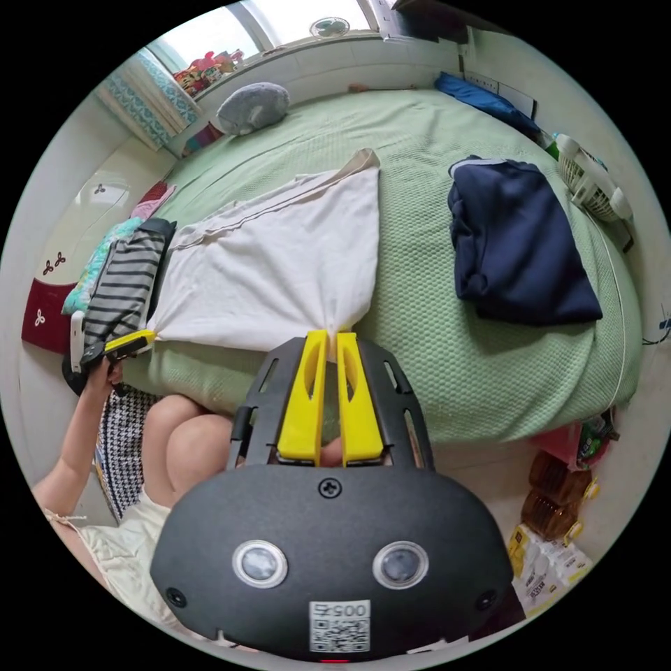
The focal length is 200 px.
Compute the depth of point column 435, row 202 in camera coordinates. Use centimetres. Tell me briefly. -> 26.0 centimeters.
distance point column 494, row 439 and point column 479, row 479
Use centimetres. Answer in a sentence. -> It comes to 66.0 centimeters.
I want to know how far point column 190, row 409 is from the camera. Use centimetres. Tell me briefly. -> 33.3 centimeters or so.
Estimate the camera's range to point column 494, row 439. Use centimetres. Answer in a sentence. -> I'd say 21.4 centimeters.
